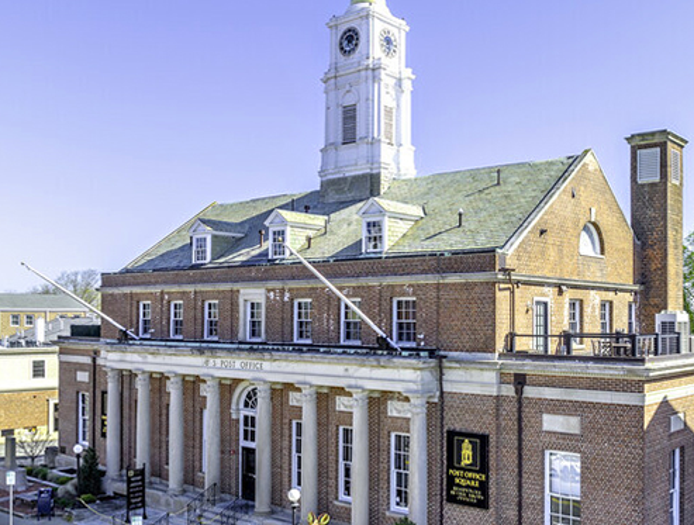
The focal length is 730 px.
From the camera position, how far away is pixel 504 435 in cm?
2228

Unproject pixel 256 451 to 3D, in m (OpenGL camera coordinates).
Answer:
(-3.47, -7.29, -28.25)

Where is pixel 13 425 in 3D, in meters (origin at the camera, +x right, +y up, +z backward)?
(-24.65, -12.13, -55.47)

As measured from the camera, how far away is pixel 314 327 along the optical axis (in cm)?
2894

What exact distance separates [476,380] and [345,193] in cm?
1484

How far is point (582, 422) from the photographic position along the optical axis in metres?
20.6

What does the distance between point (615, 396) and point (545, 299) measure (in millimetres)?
6088

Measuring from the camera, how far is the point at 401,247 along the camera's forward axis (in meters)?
27.3

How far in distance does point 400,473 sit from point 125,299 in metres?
19.4

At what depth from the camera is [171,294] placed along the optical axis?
35698mm

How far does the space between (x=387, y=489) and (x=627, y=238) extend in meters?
14.9

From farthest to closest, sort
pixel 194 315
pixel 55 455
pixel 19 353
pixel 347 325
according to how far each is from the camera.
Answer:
pixel 19 353 > pixel 55 455 > pixel 194 315 > pixel 347 325

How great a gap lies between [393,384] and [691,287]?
29.3 metres

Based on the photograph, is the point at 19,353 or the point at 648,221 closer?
the point at 648,221

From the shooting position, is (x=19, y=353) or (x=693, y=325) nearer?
(x=693, y=325)

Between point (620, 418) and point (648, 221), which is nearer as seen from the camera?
point (620, 418)

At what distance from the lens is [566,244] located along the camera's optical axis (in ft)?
88.7

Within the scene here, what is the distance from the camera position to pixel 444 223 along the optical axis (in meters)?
27.7

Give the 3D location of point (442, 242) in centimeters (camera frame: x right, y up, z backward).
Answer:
(343, 70, -2606)

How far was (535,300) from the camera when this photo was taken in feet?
81.9

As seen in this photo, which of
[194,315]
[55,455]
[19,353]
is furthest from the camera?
[19,353]

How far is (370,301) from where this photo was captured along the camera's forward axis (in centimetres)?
2687

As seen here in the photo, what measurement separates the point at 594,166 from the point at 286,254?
43.0ft
